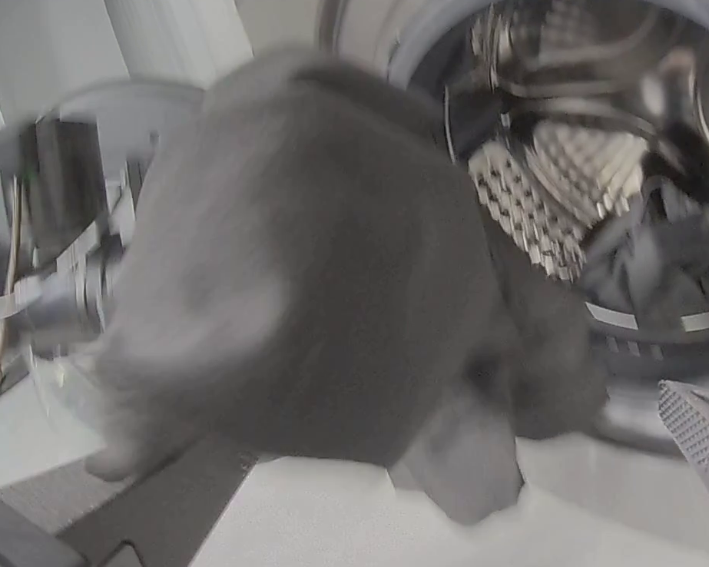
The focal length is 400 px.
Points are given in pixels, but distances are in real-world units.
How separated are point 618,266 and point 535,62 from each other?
0.297 meters

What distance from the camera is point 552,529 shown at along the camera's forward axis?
1.561 feet

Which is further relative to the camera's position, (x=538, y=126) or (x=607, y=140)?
(x=538, y=126)

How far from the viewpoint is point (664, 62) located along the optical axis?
286mm

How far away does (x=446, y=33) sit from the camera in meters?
0.190

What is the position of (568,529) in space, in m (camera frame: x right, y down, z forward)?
(0.259, 0.351, 0.463)

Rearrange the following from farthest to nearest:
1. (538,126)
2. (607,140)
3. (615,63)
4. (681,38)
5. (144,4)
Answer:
(144,4) > (538,126) > (607,140) > (615,63) > (681,38)

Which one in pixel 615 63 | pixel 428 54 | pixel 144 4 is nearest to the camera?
pixel 428 54

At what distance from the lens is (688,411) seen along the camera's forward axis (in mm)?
72

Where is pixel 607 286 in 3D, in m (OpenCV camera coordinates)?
(0.239, 0.013, 0.334)

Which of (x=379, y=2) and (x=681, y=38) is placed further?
(x=681, y=38)

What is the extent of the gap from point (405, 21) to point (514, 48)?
1.088 ft

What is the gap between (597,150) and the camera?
434mm

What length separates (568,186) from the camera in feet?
1.668

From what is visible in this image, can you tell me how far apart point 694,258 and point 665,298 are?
0.044 metres

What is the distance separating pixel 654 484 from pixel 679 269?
20.9 centimetres

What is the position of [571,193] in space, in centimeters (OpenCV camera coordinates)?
(31.4, -12.3, 51.3)

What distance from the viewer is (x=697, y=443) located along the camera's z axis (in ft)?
0.225

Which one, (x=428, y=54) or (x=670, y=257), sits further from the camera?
(x=670, y=257)

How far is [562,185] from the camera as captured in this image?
0.515m

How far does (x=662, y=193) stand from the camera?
0.291 meters

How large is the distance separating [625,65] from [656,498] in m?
0.468

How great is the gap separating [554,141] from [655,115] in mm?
168
